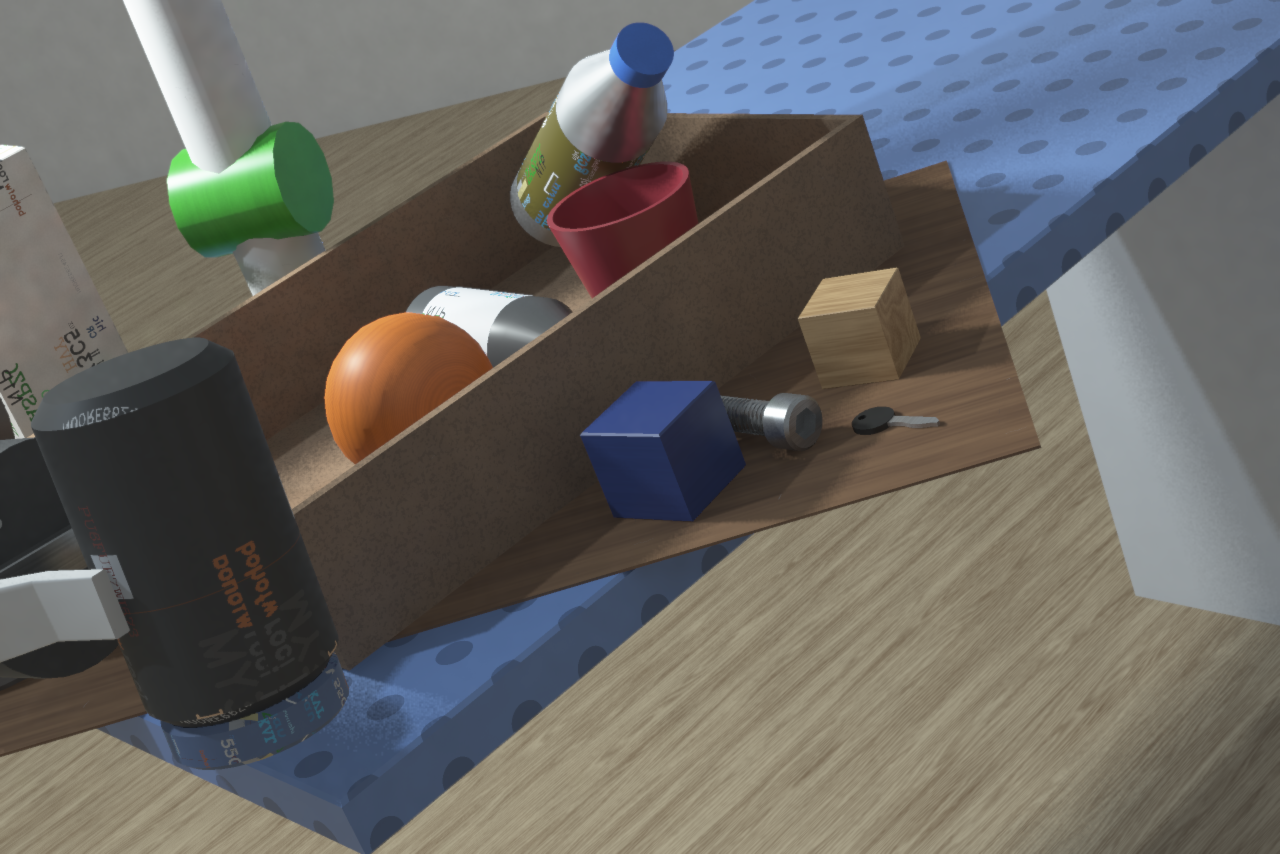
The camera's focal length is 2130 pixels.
Would you say the bottle seen at [595, 124] is behind the jar seen at [195, 550], depth-wise, from the camera's view? Yes or no?
Answer:
Yes.
Let me check the distance from the bolt seen at [778, 419] to the bottle seen at [595, 124].
Answer:
23.0 cm.
Camera distance of the surface at [800, 135]?
Answer:
110.7 cm.
Please compute the straight-line distance between the key seen at [887, 419] and the surface at [800, 135].
Answer:
22.8 cm.
Can you tell if the bolt seen at [778, 419] is closer to the camera than the surface at [955, 744]? Yes or no?
Answer:
Yes.
the depth at the key seen at [887, 419]?
Answer:
93.6 cm.
